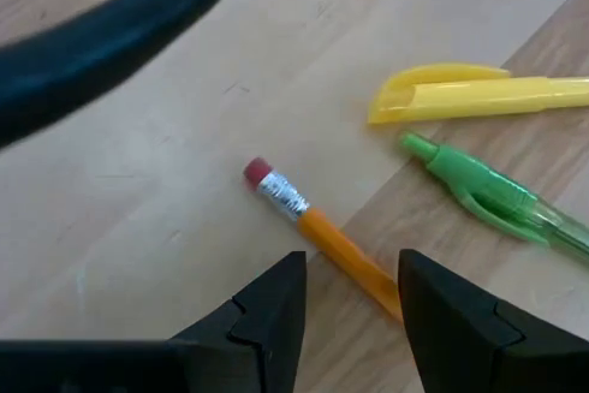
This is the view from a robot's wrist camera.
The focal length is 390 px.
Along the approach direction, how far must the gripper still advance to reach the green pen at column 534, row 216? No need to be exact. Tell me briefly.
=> Approximately 17 millimetres.
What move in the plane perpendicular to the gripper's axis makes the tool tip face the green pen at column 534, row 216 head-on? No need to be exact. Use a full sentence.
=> Move 58 millimetres right and 9 millimetres up to align with the green pen at column 534, row 216.
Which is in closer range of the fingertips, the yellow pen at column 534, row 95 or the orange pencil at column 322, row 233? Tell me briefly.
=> That's the orange pencil.
